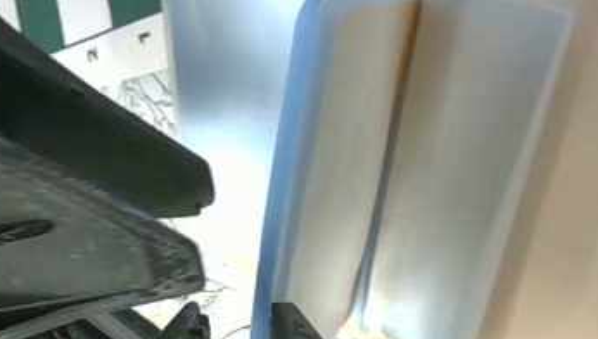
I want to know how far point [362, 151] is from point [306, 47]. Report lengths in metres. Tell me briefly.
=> ~0.040 meters
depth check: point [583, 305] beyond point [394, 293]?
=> No
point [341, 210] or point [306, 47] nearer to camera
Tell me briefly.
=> Going with point [306, 47].
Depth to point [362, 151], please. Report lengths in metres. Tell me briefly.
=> 0.173 meters.
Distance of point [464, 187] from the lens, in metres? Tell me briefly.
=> 0.173 meters or so.
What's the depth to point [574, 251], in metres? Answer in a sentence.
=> It's roughly 0.162 meters from the lens.
